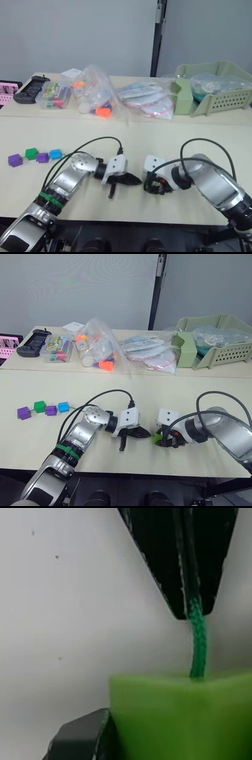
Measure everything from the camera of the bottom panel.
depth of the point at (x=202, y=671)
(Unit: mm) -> Somewhere near 95 mm.
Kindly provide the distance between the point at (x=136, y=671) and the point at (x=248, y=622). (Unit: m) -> approx 0.026 m
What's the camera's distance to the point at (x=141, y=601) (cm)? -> I'd estimate 10.7 cm.
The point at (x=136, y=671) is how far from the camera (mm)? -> Its depth is about 104 mm.
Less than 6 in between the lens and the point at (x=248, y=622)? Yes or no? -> yes
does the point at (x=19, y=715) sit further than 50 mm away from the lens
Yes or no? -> yes
